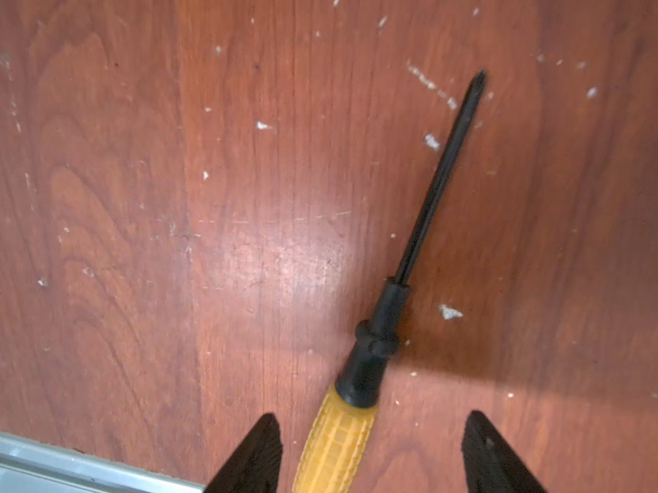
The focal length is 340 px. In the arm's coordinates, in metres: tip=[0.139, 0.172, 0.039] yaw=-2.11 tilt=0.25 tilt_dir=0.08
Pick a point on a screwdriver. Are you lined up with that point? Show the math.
Screwdriver: at (342, 425)
Spot straight below the gripper: (379, 375)
Gap right in the image: about -0.012 m
Gap up in the image: about -0.014 m
Image right, in the arm's axes = (cos(yaw), sin(yaw)) = (cos(-2.11), sin(-2.11)) = (-0.513, -0.858)
Image up, in the arm's axes = (-sin(yaw), cos(yaw)) = (0.858, -0.513)
Move = gap right * image right + gap up * image up = -0.012 * (-0.513, -0.858) + (-0.014) * (0.858, -0.513) = (-0.006, 0.017) m
Target = tip + move = (0.139, 0.172) + (-0.006, 0.017) = (0.133, 0.189) m
Distance to move = sqrt((-0.006)^2 + 0.017^2) = 0.018 m
Lined up (within 0.02 m)? 0.018 < 0.02, so yes
